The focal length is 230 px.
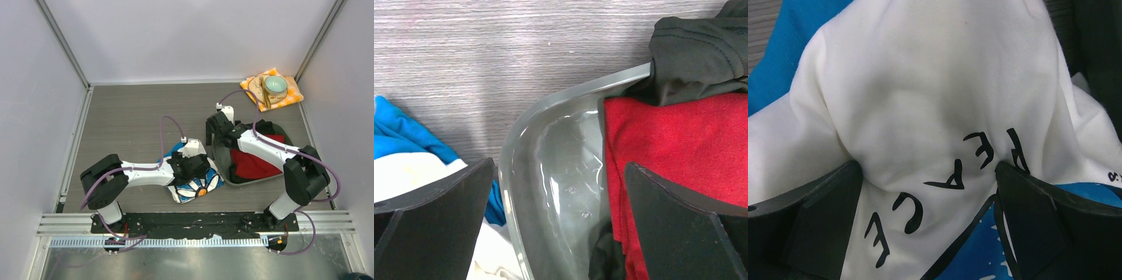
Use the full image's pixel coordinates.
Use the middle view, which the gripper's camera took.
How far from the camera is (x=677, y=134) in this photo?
0.674 ft

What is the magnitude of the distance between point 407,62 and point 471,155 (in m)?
0.10

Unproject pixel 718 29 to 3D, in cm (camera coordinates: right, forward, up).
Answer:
(10.9, 15.8, 7.7)

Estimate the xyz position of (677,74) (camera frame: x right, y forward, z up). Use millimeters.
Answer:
(79, 156, 45)

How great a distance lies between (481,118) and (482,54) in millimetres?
59

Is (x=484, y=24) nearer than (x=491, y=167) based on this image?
No

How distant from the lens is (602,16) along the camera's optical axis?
205mm

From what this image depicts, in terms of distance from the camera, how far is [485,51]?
207mm

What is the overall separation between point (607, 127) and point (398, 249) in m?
0.18

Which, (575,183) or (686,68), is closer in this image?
(686,68)

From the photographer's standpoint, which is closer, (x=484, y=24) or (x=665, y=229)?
(x=665, y=229)

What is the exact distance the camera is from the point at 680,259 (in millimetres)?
81

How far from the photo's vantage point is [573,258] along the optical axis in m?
0.24

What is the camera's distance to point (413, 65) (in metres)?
0.21

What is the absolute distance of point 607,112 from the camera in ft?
0.68

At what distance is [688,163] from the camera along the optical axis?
0.680 ft

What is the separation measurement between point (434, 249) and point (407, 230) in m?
0.02
